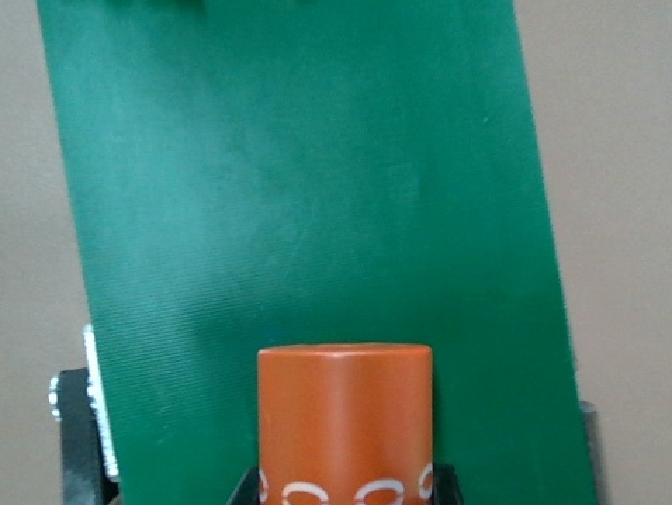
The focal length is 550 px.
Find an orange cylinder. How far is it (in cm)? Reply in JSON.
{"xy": [347, 480], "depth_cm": 11.6}
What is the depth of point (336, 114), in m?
0.17
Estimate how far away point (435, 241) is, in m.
0.18
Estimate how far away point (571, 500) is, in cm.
18.2
